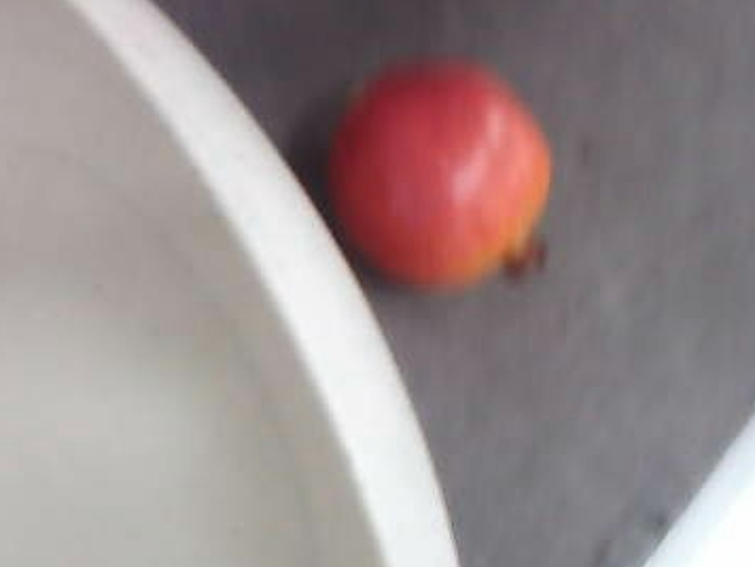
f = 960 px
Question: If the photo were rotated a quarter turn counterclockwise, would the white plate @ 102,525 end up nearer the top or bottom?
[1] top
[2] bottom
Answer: 2

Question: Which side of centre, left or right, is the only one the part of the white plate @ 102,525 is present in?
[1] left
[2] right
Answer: 1

